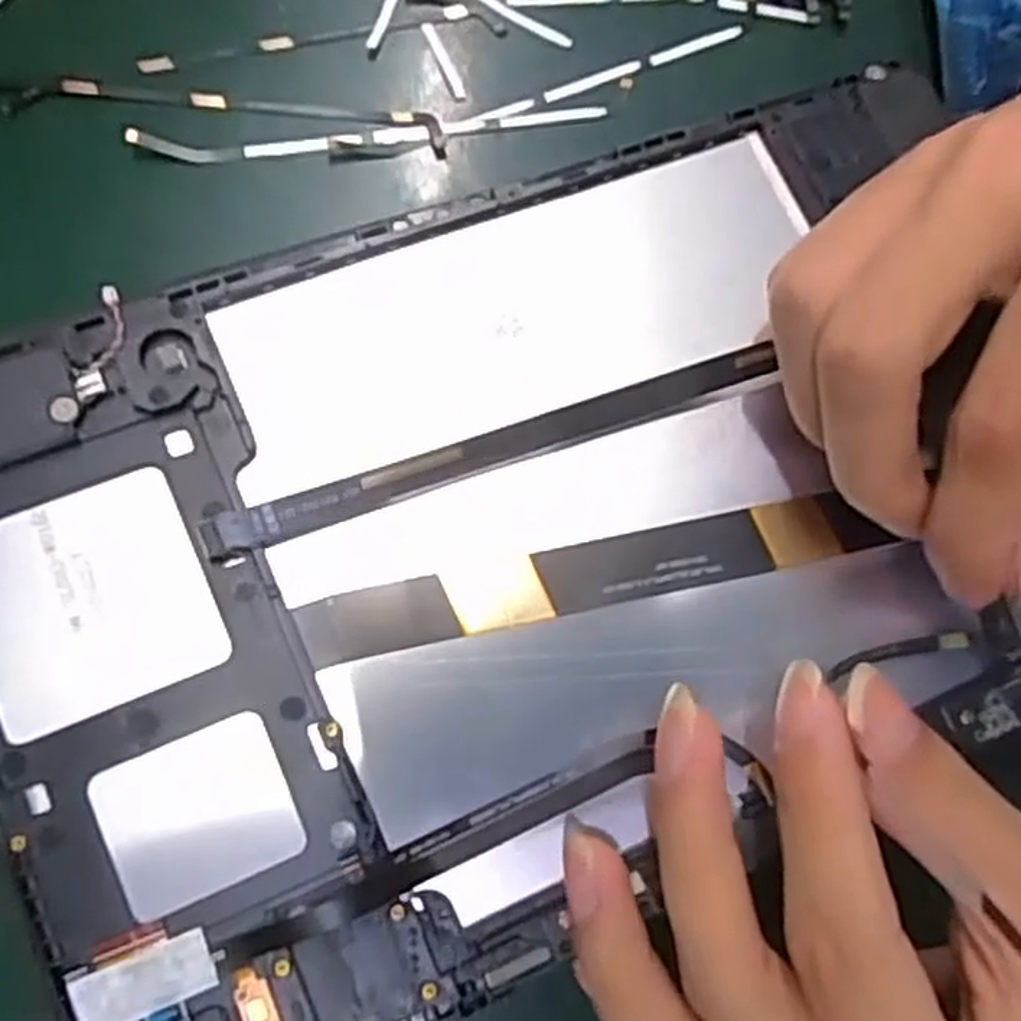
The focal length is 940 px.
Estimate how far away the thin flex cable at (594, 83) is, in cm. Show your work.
Edge pixels: (443, 132), (742, 30)
Actual size ~ 9.3 cm
Apparent size = sqrt((742 - 443)**2 + (132 - 30)**2) = 316 px
Depth = focal length * actual size / apparent size = 940 * 9.3 / 316 = 27.7 cm
